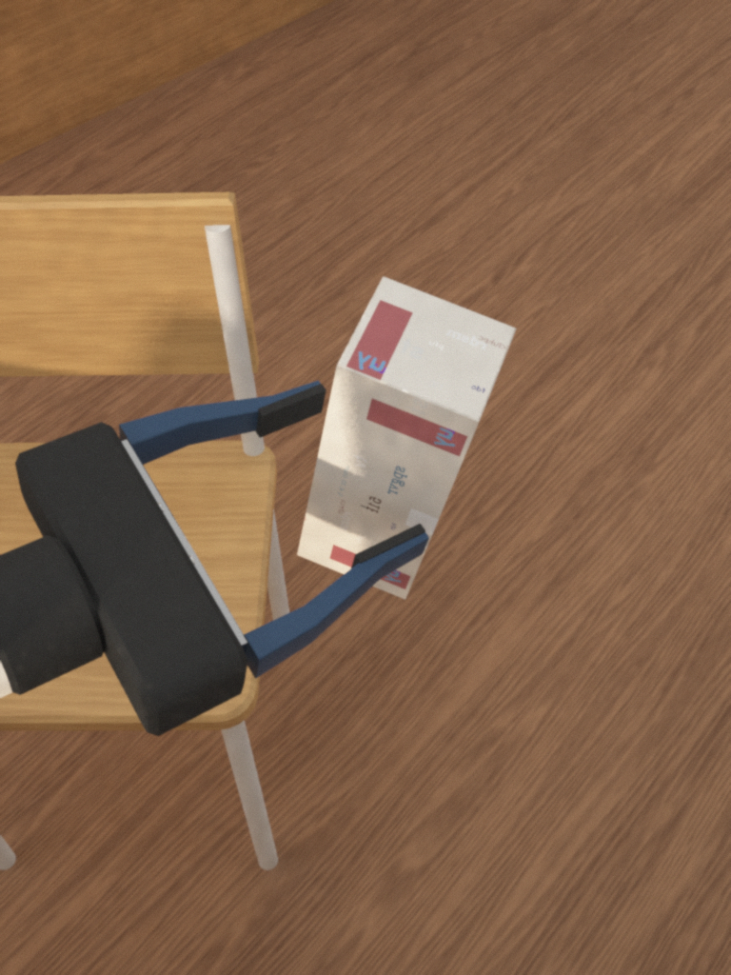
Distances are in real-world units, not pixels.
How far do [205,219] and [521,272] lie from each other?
1.329 m

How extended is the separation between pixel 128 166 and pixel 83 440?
2.306 metres

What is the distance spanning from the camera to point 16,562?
50.7 centimetres

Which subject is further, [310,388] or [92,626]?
[310,388]

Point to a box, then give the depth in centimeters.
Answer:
(399, 425), 53.4 centimeters

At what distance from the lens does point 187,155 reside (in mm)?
2704

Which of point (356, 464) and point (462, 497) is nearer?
point (356, 464)

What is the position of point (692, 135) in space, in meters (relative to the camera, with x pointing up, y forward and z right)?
(0.874, 2.693, 0.813)

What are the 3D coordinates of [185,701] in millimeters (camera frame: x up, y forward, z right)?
(-99, 500, -83)

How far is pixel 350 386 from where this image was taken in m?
0.524

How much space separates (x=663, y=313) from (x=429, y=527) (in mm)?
1821

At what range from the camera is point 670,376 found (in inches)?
84.82

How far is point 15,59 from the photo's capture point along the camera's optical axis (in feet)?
8.469

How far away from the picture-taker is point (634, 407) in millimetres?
2102

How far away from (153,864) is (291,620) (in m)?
1.158

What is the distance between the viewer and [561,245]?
7.976ft

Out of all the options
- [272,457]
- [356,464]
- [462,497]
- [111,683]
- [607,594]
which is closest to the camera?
[356,464]

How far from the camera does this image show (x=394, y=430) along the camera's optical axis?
1.770 ft
